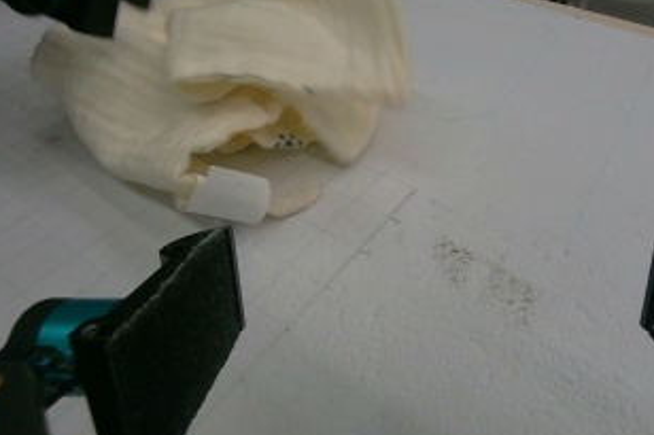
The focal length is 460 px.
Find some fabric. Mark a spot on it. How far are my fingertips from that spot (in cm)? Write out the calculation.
Where the fingertips would meet: pixel (428, 264), depth ≈ 11.2 cm
Fabric: pixel (260, 60), depth ≈ 20.0 cm
Ahead = object depth − fingertip depth = 20.0 − 11.2 = 8.8 cm
Right of the fingertips ≈ -6.6 cm
Down from the fingertips ≈ -8.2 cm
Distance = √(ahead² + right² + down²) = √(8.8² + (-6.6)² + (-8.2)²) = 13.7 cm
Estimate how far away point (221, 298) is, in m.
0.086
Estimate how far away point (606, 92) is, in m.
0.301
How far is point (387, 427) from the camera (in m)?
0.151
